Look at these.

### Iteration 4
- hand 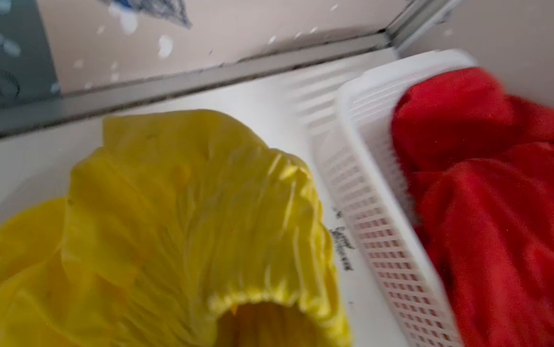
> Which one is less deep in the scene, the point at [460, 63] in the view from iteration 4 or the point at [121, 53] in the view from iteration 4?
point at [121, 53] in the view from iteration 4

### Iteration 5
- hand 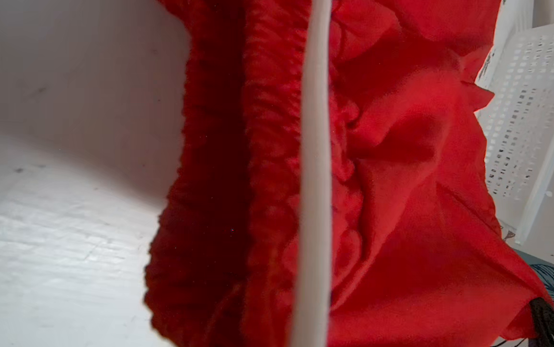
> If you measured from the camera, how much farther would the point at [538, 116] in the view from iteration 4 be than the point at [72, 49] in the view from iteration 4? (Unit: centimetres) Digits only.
13.6
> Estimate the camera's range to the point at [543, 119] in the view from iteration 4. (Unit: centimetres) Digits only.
41.2
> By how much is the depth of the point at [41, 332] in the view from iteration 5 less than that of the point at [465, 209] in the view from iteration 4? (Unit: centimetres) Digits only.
17.4
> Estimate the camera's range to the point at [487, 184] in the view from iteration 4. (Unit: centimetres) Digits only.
33.1
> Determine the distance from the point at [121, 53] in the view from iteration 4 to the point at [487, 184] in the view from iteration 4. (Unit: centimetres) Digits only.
38.0
